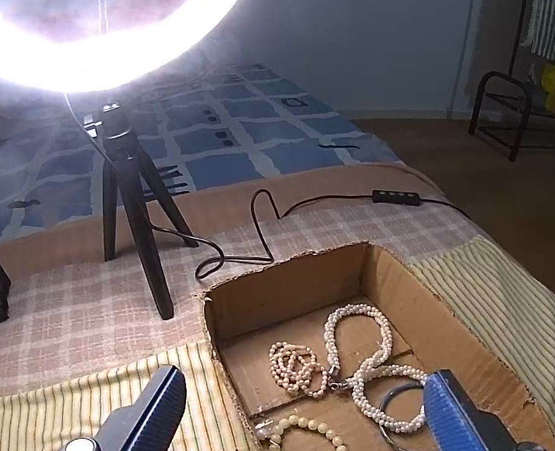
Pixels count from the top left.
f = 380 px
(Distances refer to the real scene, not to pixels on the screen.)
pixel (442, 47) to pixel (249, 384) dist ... 2019 mm.
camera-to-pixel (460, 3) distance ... 1588 mm.
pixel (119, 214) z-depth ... 499 mm.
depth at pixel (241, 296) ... 305 mm.
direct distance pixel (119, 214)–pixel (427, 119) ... 1859 mm.
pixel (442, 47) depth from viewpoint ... 1730 mm.
